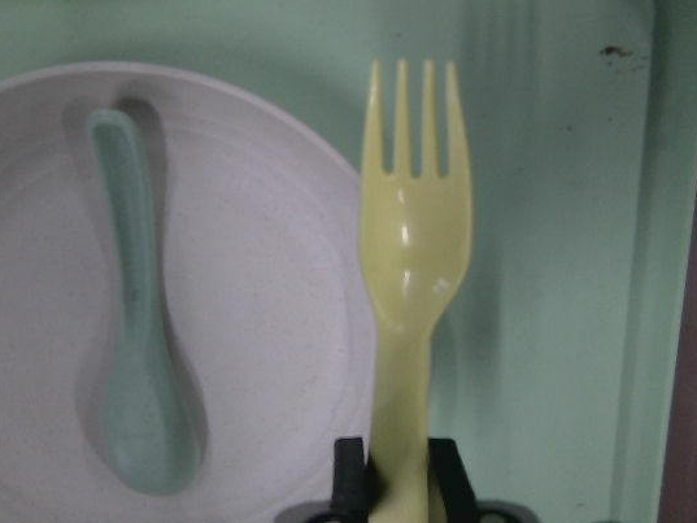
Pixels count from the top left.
Of the spot at pixel (695, 56) and the spot at pixel (73, 519), the one farther from the camera is the spot at pixel (73, 519).
The scene depth at the spot at pixel (393, 493) is 0.152 meters.
For the spot at pixel (439, 22) versus the spot at pixel (613, 457), closer to the camera is the spot at pixel (439, 22).
The distance from the camera to the spot at pixel (291, 264) is 0.220 meters.
